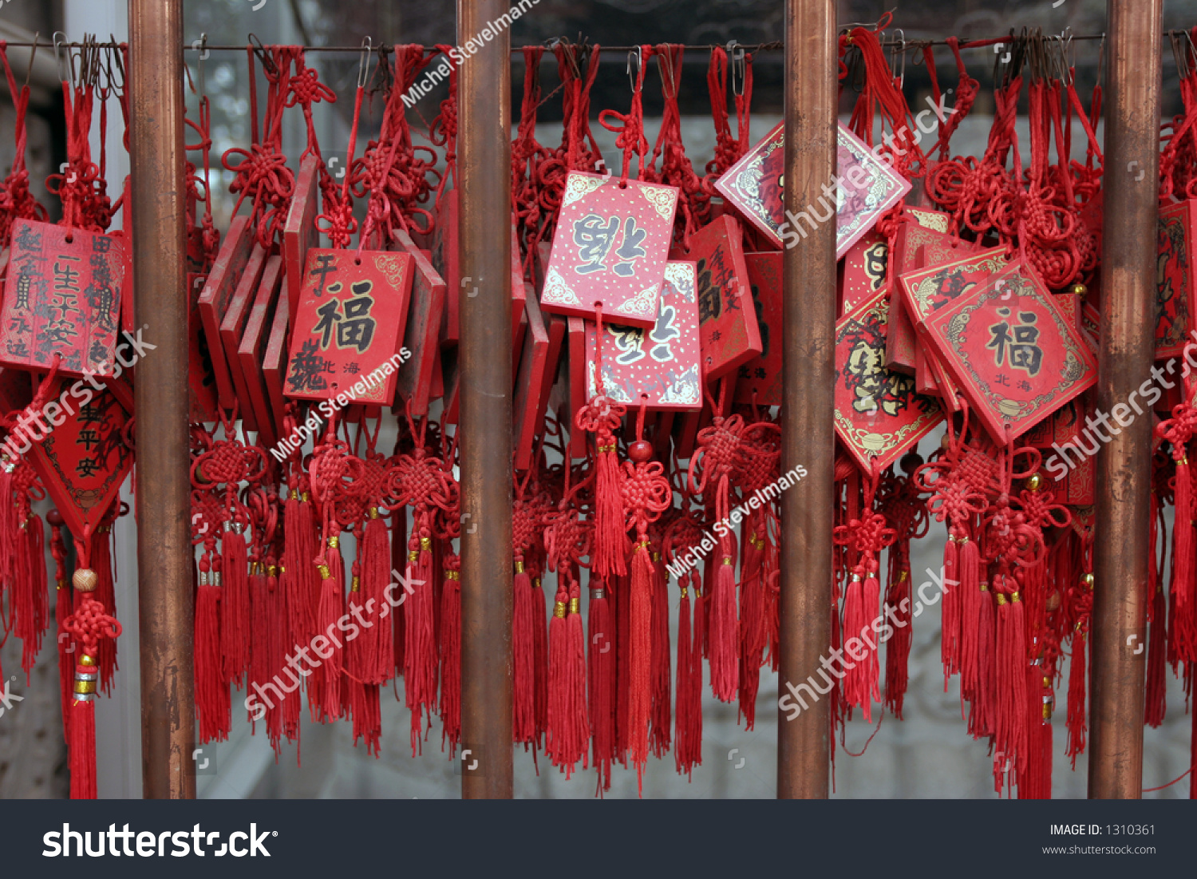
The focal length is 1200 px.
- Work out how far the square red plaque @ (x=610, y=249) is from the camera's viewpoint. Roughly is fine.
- 60 centimetres.
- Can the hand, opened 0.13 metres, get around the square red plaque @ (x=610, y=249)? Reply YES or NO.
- YES.
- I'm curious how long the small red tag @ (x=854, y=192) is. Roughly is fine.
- 10 centimetres.
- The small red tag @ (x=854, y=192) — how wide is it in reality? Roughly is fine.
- 6 centimetres.
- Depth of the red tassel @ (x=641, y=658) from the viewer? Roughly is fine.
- 60 centimetres.
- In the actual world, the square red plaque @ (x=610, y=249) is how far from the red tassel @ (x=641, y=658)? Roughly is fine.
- 20 centimetres.
